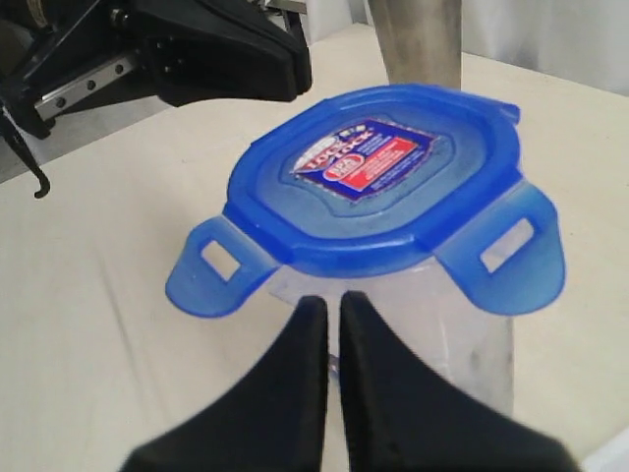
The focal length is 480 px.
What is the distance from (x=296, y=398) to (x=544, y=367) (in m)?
0.243

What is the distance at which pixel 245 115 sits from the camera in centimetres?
67.1

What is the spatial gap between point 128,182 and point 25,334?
232 millimetres

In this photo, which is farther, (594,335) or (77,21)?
(594,335)

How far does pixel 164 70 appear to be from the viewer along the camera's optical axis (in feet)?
0.702

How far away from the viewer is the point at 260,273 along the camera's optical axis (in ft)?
0.365

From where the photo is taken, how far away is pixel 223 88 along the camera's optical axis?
20.9 centimetres

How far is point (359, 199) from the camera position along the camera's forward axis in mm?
122

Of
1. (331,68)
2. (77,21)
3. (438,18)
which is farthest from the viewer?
(331,68)

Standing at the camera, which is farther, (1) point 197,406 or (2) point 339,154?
(1) point 197,406

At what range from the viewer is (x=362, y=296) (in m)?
0.114

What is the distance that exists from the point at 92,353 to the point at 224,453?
1.201 feet

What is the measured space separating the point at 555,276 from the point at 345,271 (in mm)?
47

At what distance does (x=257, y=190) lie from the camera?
0.442 ft

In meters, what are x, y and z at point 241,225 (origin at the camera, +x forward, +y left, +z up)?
(0.124, 0.018, -0.002)

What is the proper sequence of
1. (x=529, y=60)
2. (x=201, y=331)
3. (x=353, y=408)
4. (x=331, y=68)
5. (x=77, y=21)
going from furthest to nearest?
(x=331, y=68)
(x=529, y=60)
(x=201, y=331)
(x=77, y=21)
(x=353, y=408)

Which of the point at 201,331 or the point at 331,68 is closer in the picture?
the point at 201,331

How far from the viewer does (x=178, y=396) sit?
0.320 meters

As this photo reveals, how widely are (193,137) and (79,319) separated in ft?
1.026

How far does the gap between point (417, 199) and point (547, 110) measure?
428 millimetres

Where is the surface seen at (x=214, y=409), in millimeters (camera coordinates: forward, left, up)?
(67, 14, -27)

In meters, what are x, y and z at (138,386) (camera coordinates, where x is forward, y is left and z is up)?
(0.335, 0.120, -0.117)

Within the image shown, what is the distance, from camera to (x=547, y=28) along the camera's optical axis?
0.518m
